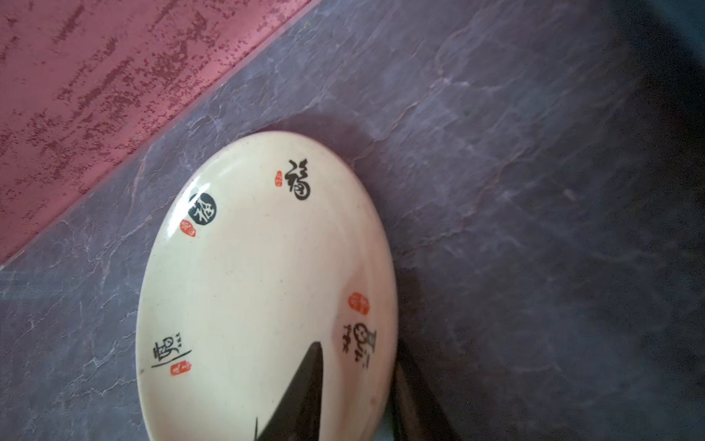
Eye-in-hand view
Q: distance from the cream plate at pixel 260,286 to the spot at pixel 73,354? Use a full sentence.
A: The actual distance between the cream plate at pixel 260,286 and the spot at pixel 73,354 is close to 212 millimetres.
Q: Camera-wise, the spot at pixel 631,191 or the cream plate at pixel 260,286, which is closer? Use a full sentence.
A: Between the spot at pixel 631,191 and the cream plate at pixel 260,286, the one closer to the camera is the spot at pixel 631,191.
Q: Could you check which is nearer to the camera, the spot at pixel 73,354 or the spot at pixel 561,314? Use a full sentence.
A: Of the two, the spot at pixel 73,354 and the spot at pixel 561,314, the one nearest the camera is the spot at pixel 561,314.
